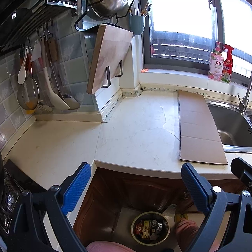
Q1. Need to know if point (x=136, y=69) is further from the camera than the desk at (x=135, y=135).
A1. yes

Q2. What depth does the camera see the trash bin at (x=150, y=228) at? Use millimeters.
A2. The range from the camera to the trash bin at (x=150, y=228) is 603 mm.

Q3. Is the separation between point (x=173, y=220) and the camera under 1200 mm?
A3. yes

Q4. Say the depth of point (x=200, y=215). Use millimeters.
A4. From the look of it, point (x=200, y=215) is 620 mm from the camera.

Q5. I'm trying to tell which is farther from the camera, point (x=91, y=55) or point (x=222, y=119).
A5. In terms of distance to the camera, between point (x=91, y=55) and point (x=222, y=119) the larger belongs to point (x=222, y=119).

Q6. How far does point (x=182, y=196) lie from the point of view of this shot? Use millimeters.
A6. Looking through the camera, point (x=182, y=196) is about 374 mm away.

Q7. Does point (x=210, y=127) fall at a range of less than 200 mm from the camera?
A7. no

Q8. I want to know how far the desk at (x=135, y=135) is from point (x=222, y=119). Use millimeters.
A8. The real-world distance between the desk at (x=135, y=135) and point (x=222, y=119) is approximately 605 mm.

